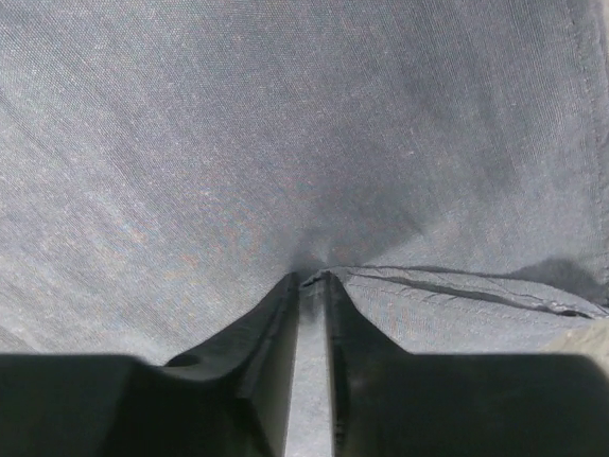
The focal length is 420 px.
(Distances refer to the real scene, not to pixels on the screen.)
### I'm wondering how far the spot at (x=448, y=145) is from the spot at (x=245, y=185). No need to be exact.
7 cm

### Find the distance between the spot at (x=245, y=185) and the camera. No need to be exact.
13 cm

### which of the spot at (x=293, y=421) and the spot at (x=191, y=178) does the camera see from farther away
the spot at (x=293, y=421)

